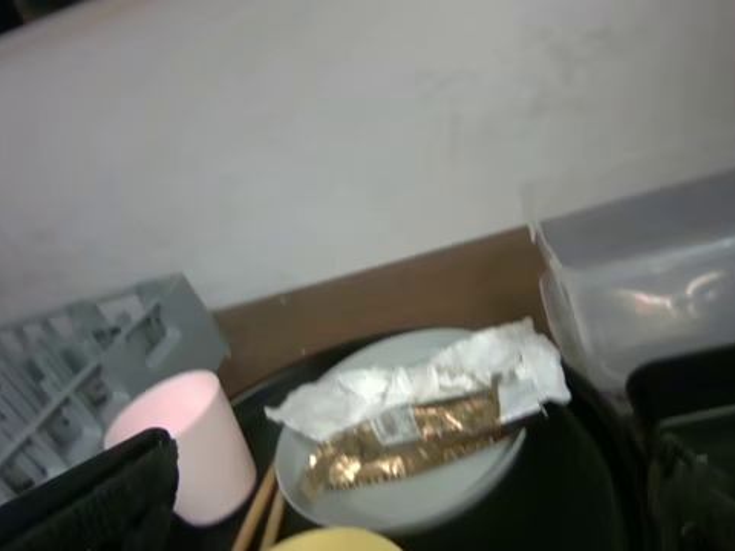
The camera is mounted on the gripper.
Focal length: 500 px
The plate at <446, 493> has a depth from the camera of 30.0 cm.
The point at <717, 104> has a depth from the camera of 52.3 cm.
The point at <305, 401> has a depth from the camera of 39.1 cm.
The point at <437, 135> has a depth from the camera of 57.4 cm.
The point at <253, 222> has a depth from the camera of 64.6 cm.
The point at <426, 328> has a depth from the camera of 44.9 cm.
